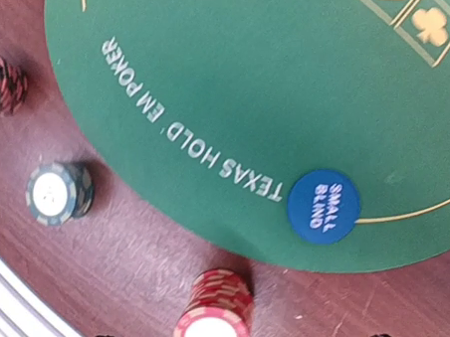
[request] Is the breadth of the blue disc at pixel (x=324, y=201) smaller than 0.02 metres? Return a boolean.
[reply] False
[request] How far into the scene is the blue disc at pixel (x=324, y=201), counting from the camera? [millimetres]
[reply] Roughly 215 millimetres from the viewpoint.
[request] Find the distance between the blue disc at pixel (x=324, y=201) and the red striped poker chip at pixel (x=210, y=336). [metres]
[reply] Straight line: 0.110 metres.
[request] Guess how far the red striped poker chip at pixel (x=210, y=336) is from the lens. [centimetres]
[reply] I'd estimate 16.2 centimetres.
